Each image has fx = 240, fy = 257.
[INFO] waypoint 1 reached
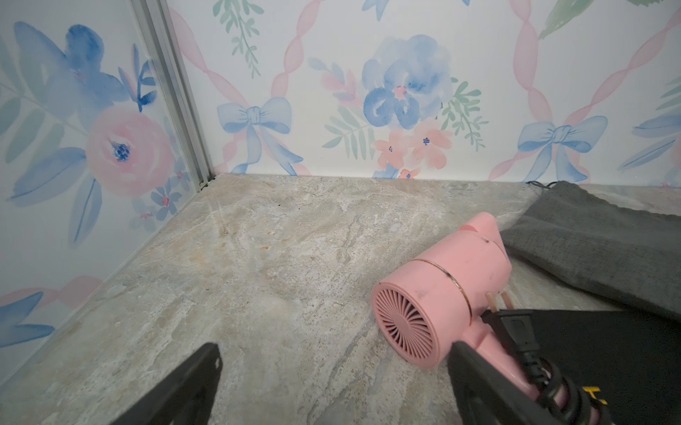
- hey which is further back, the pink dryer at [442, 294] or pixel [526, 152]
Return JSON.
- {"answer": "pixel [526, 152]"}
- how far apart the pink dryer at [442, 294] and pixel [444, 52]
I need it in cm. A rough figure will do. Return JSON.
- {"answer_cm": 39}
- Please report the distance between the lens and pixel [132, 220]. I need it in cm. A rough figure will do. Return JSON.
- {"answer_cm": 36}
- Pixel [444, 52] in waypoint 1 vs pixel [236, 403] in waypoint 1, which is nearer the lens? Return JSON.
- {"answer": "pixel [236, 403] in waypoint 1"}
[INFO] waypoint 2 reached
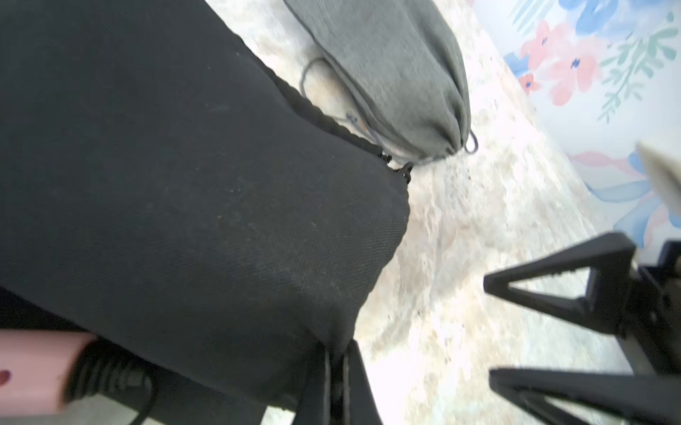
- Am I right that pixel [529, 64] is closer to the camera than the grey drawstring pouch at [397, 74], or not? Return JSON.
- {"answer": false}
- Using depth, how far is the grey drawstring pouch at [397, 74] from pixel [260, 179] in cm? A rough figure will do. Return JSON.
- {"answer_cm": 18}
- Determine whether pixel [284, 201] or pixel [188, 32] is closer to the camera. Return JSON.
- {"answer": "pixel [284, 201]"}
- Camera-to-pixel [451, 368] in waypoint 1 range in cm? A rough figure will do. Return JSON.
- {"answer_cm": 10}
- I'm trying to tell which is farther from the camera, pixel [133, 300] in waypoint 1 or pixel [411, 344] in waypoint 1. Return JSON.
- {"answer": "pixel [133, 300] in waypoint 1"}
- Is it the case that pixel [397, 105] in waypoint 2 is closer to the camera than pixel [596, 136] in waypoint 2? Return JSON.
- {"answer": true}
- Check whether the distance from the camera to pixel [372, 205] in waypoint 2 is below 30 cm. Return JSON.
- {"answer": true}
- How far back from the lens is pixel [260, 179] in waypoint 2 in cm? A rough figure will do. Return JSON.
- {"answer_cm": 12}
